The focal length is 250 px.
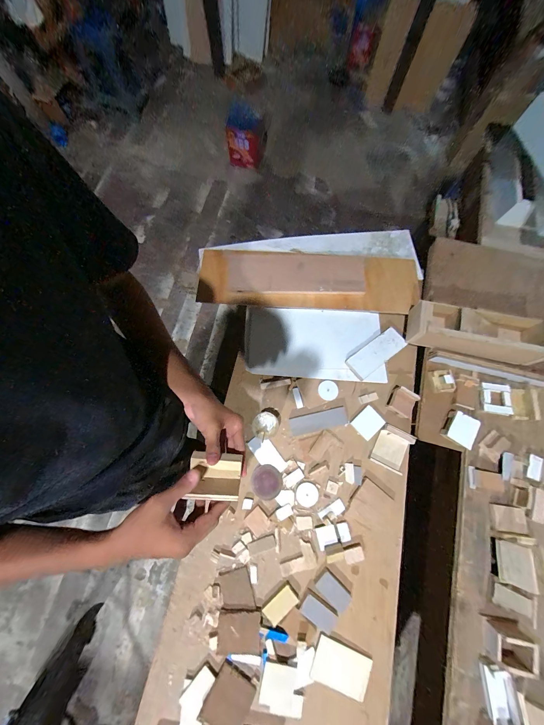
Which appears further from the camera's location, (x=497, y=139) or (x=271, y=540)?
(x=497, y=139)

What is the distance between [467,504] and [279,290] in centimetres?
76.0

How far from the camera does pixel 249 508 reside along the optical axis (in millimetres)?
629

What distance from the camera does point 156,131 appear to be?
1649 mm

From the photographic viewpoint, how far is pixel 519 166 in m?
0.697

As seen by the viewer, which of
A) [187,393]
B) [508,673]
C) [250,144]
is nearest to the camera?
[187,393]

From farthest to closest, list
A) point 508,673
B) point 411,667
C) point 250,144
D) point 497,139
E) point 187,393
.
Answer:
1. point 250,144
2. point 411,667
3. point 497,139
4. point 508,673
5. point 187,393

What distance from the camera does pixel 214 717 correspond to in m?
0.494

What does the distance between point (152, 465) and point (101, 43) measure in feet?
7.456

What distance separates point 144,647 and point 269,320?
1610 millimetres

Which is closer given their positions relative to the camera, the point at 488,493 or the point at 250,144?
the point at 488,493

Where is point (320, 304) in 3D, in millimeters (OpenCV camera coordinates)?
(150, -178, 765)

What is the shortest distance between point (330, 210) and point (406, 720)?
2.658 metres

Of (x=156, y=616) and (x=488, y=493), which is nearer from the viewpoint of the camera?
(x=488, y=493)

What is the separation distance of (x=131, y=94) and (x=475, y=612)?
2.795 meters

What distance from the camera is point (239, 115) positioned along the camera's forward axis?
1.484 metres

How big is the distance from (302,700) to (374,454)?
535 millimetres

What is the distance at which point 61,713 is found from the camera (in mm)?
1106

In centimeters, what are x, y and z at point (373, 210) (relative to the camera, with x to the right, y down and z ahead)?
(65.8, -98.4, 159.7)

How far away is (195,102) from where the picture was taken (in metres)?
1.558

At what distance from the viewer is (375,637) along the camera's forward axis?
56.0cm

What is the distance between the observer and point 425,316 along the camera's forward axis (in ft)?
2.192

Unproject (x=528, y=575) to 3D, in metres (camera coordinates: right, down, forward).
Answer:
(0.545, 0.453, 0.526)
